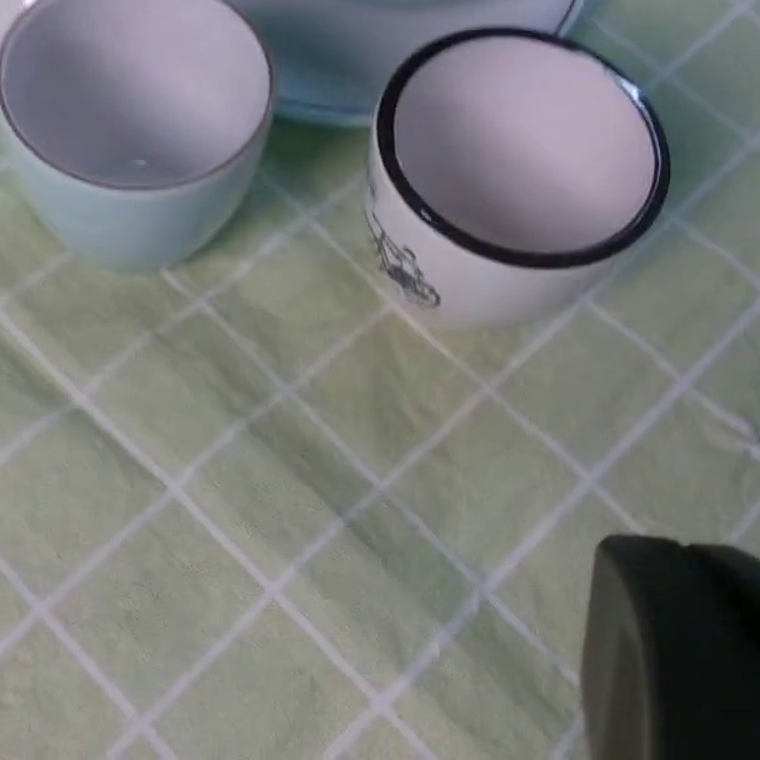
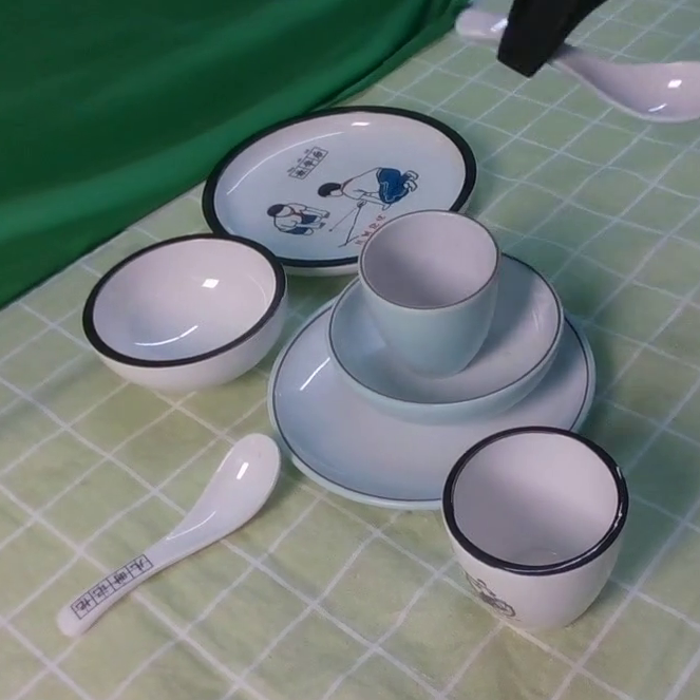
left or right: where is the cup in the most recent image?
right

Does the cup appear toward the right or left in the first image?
right

